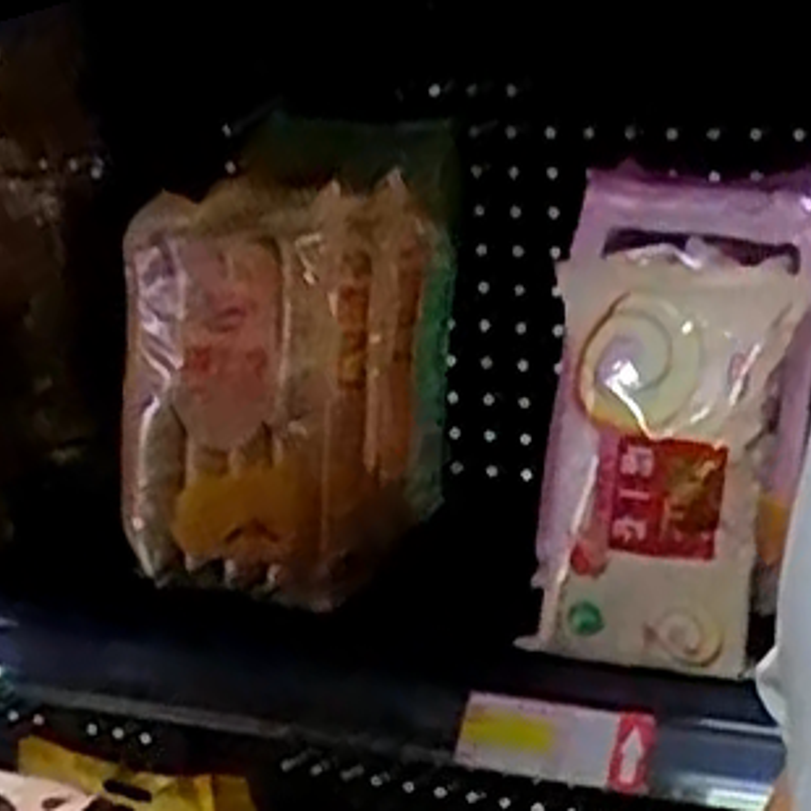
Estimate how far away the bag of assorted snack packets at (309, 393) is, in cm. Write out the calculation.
Edge pixels: (287, 113), (287, 605)
True size ≈ 27.4 cm
Size in the image = 605 − 113 = 492 px
Focal length ≈ 1520 px
Depth = focal length × true size ÷ size in the image = 1520 × 27.4 ÷ 492 = 84.7 cm
